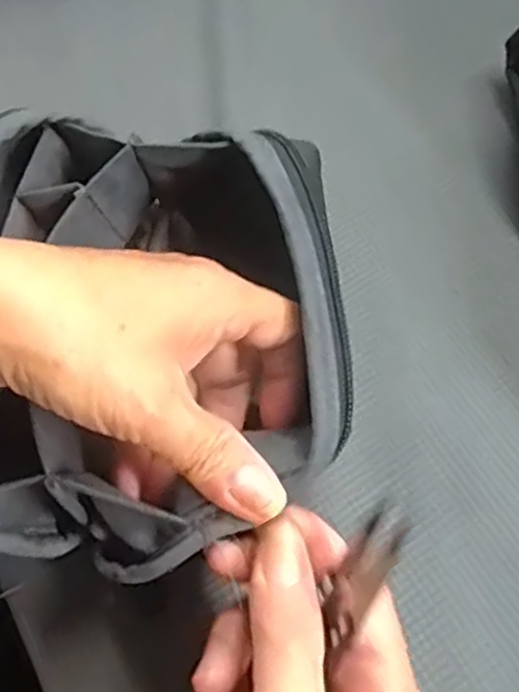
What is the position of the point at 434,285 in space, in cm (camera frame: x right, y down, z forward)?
(8.8, -3.3, 37.7)

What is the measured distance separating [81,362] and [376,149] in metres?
0.260

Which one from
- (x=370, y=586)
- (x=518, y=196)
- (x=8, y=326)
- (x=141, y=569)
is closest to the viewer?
(x=8, y=326)

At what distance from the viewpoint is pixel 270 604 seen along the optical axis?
21.5 cm

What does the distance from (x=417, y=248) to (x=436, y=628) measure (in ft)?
0.575

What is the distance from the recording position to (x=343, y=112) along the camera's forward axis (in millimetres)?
395

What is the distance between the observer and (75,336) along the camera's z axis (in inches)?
7.40

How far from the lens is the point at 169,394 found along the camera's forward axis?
0.665 feet

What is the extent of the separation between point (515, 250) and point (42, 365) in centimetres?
27.6

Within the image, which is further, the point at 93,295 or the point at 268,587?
the point at 268,587

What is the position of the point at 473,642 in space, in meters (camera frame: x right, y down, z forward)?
(0.080, 0.111, 0.312)

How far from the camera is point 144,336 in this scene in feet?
0.651

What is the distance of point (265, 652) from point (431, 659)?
0.131 metres

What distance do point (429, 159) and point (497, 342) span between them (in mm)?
106

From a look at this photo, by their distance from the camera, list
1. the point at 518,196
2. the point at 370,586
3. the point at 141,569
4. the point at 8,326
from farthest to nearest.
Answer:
the point at 518,196 > the point at 141,569 > the point at 370,586 > the point at 8,326

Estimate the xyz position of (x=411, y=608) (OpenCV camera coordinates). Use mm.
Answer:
(59, 103, 320)

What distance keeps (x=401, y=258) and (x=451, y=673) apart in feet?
0.601

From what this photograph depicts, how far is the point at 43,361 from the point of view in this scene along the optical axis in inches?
7.41

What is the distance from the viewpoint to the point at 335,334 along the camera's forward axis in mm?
239

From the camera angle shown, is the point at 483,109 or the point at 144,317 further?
the point at 483,109

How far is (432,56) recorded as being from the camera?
0.402 metres

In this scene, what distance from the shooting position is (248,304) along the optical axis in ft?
0.734
